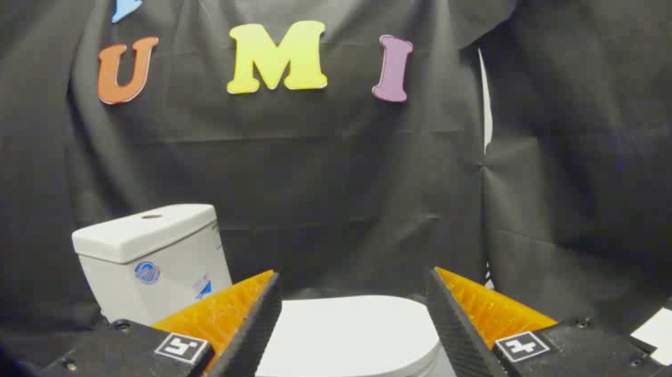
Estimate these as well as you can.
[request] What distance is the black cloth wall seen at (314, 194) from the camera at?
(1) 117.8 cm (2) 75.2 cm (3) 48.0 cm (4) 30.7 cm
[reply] 1
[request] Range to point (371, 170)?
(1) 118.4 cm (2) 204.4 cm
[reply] 1
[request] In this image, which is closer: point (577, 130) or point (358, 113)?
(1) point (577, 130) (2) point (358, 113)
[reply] 1
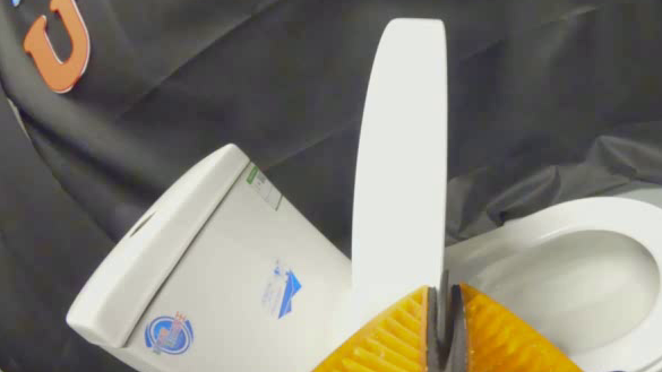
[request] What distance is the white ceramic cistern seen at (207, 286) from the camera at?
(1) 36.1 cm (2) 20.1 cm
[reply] 1
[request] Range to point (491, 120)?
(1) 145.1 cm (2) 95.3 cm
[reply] 2
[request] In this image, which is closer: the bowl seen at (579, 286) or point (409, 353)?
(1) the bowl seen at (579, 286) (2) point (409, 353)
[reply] 2
